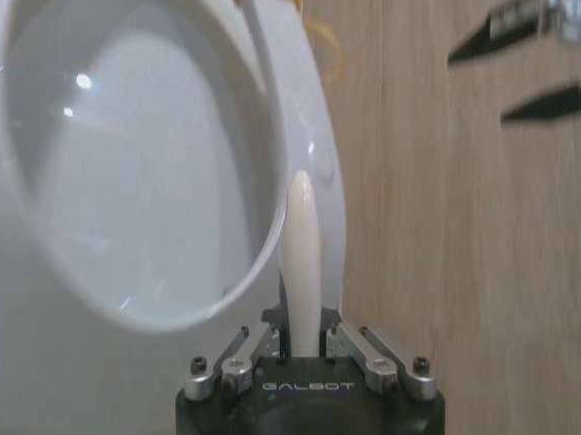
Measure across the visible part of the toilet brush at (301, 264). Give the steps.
True span: about 2.1 cm
Endpoints: (281, 264), (321, 264)
Span in pixels = 321 - 281 = 40 px
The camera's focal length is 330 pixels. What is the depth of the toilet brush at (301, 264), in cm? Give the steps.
Depth = focal length * true span / span in pixels = 330 * 2.1 / 40 = 17.3 cm
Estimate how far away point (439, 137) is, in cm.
61.1
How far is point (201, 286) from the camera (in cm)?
33.8
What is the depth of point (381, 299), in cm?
64.3
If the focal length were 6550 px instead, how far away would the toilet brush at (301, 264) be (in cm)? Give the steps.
Depth = focal length * true span / span in pixels = 6550 * 2.1 / 40 = 343.9 cm
